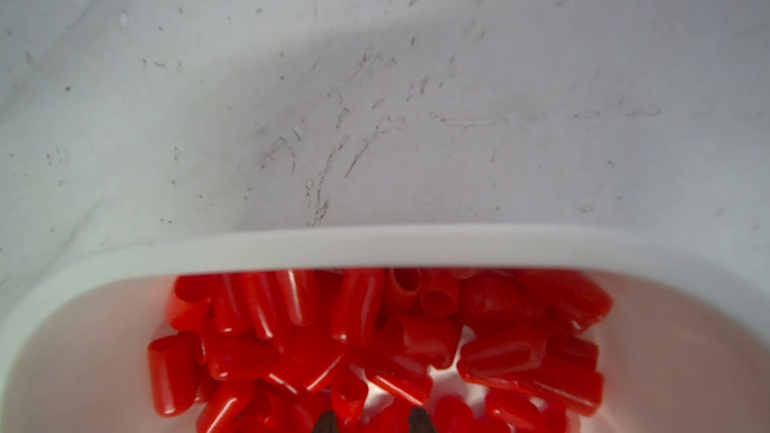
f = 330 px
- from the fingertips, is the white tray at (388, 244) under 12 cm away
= yep
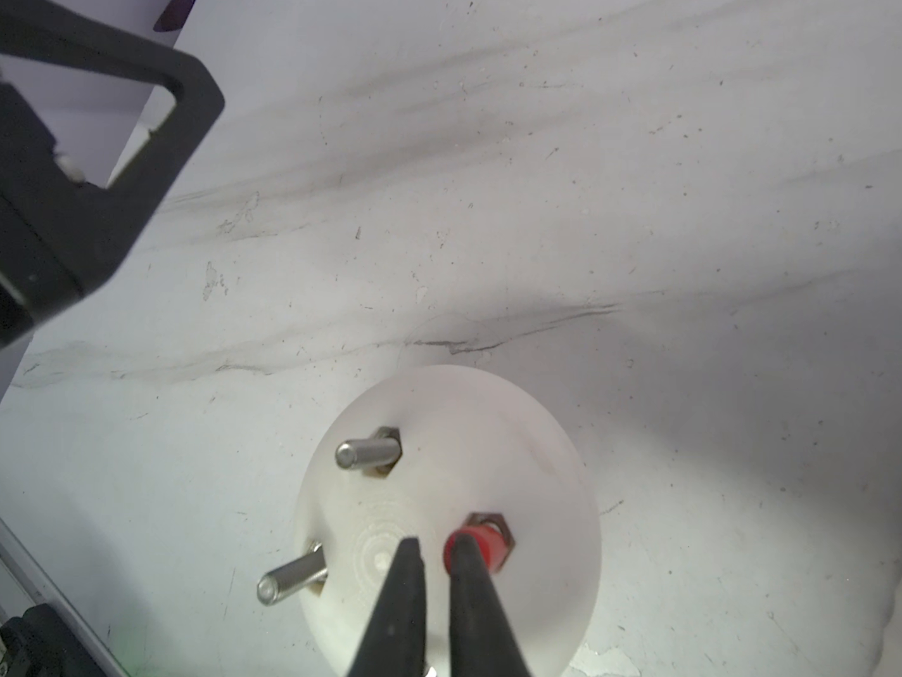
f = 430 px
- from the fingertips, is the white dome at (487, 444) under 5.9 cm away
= yep
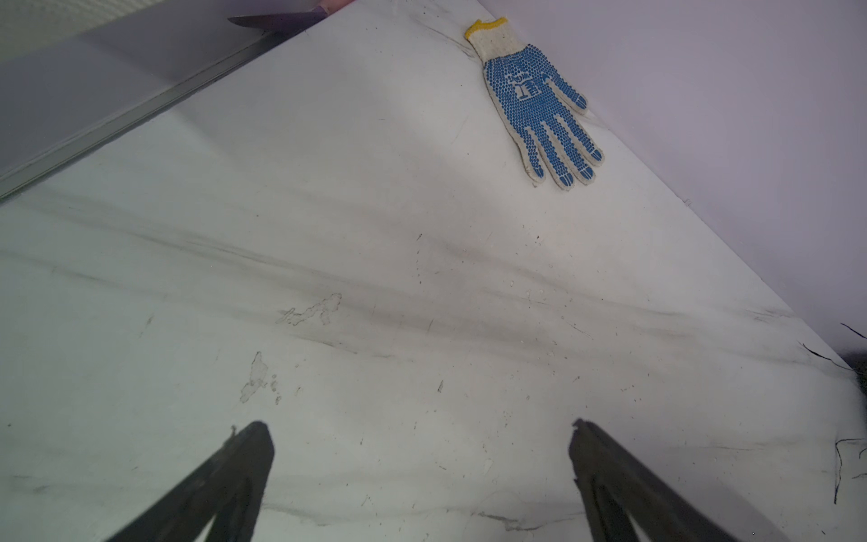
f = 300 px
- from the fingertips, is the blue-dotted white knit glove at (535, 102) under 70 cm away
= yep
